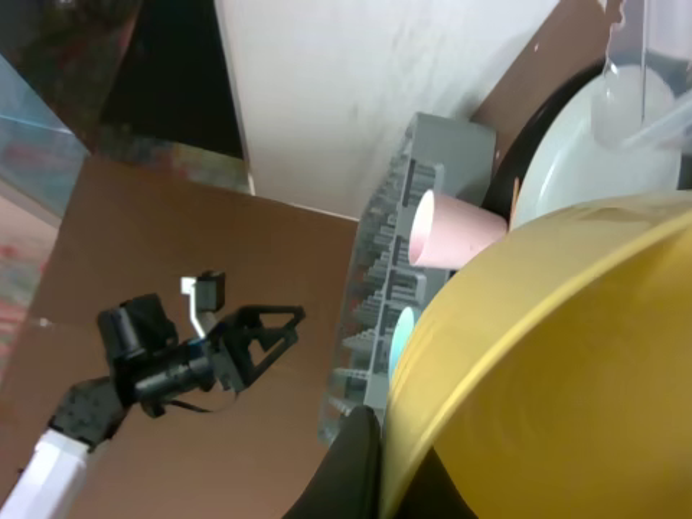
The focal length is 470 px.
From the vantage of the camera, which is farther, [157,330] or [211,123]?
[211,123]

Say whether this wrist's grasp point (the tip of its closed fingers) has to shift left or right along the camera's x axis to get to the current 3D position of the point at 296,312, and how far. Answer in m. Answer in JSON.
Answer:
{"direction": "left", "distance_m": 0.072}

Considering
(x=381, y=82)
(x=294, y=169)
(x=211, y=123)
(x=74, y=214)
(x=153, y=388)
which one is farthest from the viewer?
(x=74, y=214)

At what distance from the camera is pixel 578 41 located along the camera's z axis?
1.308 ft

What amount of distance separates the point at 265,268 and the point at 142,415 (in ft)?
1.415

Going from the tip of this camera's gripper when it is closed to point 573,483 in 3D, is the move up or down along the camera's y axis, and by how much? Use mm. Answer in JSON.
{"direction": "down", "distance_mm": 34}

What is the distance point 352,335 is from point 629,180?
72.6 centimetres

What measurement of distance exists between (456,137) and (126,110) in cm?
77.0

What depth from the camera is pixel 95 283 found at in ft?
3.740

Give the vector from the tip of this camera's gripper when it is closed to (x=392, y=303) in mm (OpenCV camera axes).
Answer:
(45, 14, 421)

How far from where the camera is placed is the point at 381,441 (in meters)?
0.080

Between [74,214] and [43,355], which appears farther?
[74,214]

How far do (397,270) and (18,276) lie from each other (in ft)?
7.259

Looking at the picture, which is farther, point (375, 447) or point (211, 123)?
point (211, 123)

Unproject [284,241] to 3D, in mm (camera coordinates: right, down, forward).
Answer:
(-155, -47, 1222)

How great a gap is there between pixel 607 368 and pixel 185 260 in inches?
45.16

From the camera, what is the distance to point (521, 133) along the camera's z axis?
1.407ft

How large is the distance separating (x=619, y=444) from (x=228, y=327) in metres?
0.469

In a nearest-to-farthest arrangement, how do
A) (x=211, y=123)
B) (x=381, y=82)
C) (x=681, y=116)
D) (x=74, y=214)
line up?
(x=681, y=116)
(x=381, y=82)
(x=211, y=123)
(x=74, y=214)

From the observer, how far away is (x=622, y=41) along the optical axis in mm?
160

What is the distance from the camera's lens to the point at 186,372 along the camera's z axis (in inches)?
21.83

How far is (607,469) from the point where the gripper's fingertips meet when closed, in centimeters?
8.9

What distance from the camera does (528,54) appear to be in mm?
515

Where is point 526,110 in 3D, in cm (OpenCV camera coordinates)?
(19.3, -16.0, 48.5)

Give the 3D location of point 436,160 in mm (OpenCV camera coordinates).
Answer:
(108, -118, 553)

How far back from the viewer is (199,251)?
3.900 feet

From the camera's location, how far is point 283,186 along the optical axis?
1.141 meters
